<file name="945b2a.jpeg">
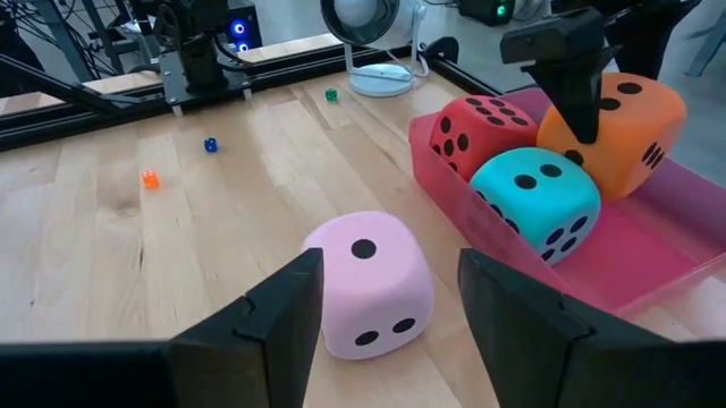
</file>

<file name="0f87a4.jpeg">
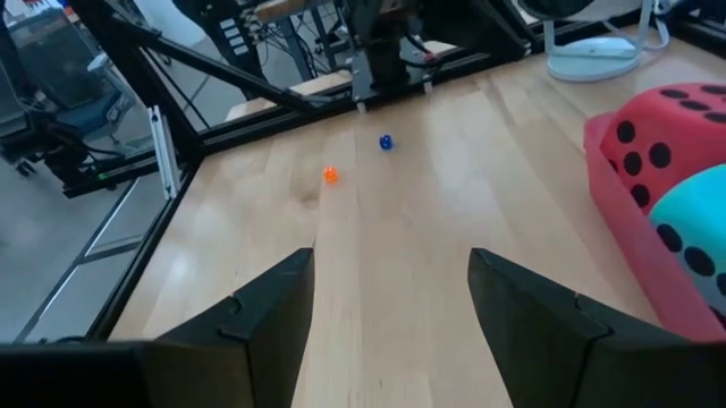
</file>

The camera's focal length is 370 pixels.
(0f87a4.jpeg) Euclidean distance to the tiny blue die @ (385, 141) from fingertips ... 379 mm
